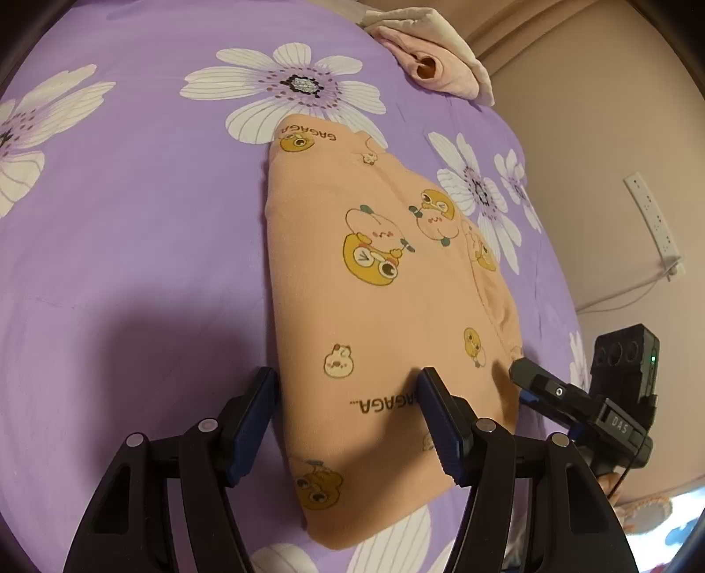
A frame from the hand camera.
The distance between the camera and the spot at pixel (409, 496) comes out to 10.1 cm.
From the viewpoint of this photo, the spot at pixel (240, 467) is 6.7 cm away.
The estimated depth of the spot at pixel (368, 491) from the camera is 9.4 cm.
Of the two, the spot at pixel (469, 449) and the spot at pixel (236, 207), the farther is the spot at pixel (236, 207).
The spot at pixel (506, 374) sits 17.1 cm from the camera.
